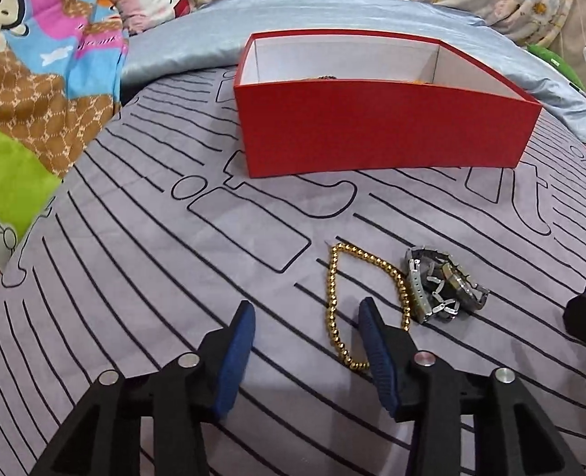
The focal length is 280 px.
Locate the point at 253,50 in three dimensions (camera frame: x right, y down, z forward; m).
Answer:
(-0.043, -0.197, 0.249)

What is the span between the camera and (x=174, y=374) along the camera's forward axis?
0.068m

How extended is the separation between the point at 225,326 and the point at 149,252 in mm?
66

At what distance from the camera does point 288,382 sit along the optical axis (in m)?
0.108

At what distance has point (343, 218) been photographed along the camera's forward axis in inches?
6.29

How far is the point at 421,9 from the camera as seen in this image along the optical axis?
72.1 cm

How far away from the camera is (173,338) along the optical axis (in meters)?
0.120

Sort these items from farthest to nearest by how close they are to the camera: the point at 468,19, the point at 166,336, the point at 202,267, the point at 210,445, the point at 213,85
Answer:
1. the point at 468,19
2. the point at 213,85
3. the point at 202,267
4. the point at 166,336
5. the point at 210,445

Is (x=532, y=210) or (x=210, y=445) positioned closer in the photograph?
(x=210, y=445)

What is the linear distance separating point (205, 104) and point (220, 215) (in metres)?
0.169

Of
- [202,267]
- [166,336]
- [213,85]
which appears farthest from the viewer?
[213,85]

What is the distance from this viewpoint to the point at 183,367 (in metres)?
0.071

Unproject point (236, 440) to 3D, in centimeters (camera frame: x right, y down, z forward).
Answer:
(-2.4, 8.2, 9.2)

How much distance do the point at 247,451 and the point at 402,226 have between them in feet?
0.459

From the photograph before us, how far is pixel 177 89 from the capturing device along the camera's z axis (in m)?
0.306

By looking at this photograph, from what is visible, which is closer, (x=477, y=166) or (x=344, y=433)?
(x=344, y=433)

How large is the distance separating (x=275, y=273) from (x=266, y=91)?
0.096 metres

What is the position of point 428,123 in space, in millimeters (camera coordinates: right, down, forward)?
(86, -73, 154)

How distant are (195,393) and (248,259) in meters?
0.086

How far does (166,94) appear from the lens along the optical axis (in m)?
0.301

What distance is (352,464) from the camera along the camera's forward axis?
83 millimetres

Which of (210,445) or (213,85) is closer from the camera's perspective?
(210,445)

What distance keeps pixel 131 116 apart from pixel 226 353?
0.311m
